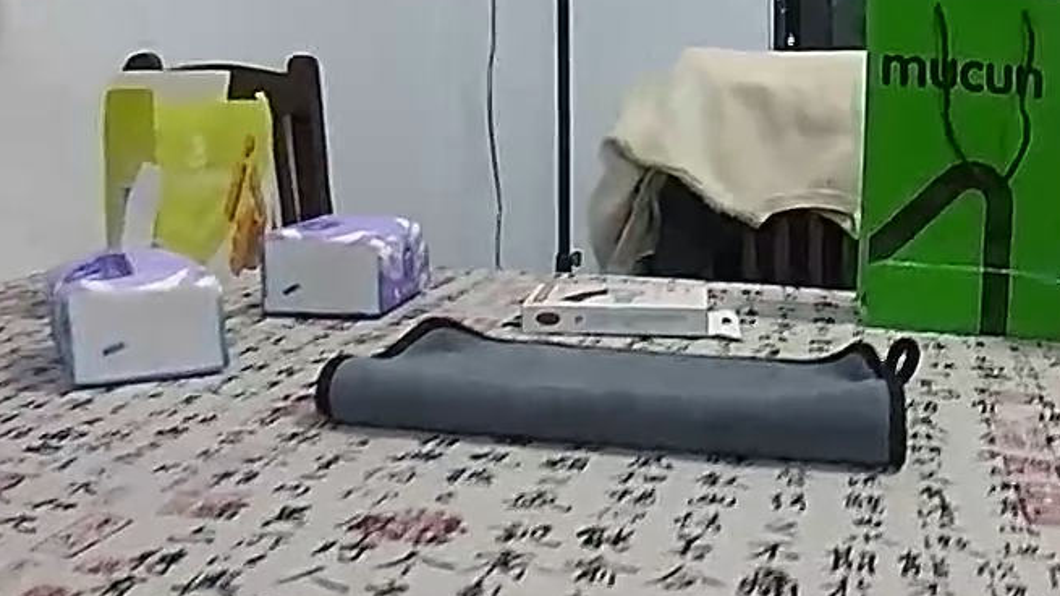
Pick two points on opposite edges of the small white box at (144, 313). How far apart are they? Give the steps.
Physical size: about 10.6 cm
Edges: (50, 324), (222, 305)
Apparent size = sqrt((222 - 50)^2 + (324 - 305)^2) = 173 px
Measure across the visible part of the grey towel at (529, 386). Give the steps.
Physical size: about 28.6 cm
Edges: (321, 377), (902, 404)
Apparent size = sqrt((902 - 321)^2 + (404 - 377)^2) = 582 px
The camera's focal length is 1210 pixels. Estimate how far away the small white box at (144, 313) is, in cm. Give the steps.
Depth = focal length * physical size / apparent size = 1210 * 10.6 / 173 = 74.1 cm
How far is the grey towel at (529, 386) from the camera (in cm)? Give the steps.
Depth = focal length * physical size / apparent size = 1210 * 28.6 / 582 = 59.5 cm
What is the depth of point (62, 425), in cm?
62.6
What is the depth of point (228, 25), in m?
1.488
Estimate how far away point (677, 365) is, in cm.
65.8
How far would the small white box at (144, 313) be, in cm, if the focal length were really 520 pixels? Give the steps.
Depth = focal length * physical size / apparent size = 520 * 10.6 / 173 = 31.9 cm
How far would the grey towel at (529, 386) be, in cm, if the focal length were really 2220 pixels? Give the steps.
Depth = focal length * physical size / apparent size = 2220 * 28.6 / 582 = 109.1 cm
